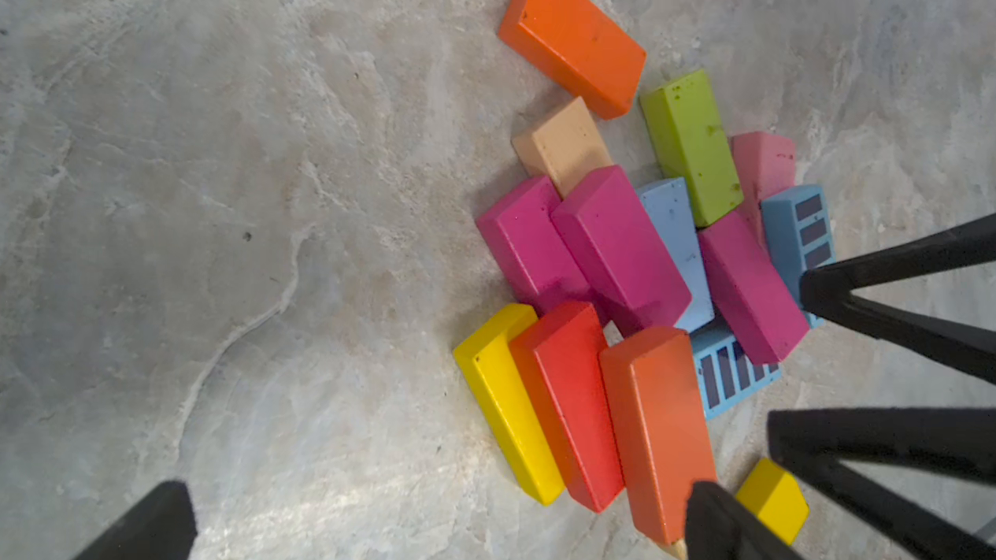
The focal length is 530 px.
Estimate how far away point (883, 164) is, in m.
0.33
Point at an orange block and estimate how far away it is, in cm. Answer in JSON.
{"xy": [559, 31], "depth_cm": 20.3}
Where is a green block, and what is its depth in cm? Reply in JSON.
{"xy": [680, 109], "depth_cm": 23.1}
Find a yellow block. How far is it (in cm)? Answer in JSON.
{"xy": [486, 362], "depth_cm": 18.0}
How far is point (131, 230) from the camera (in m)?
0.15
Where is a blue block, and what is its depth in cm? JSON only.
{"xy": [664, 198], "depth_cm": 22.4}
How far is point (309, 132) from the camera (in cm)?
17.2
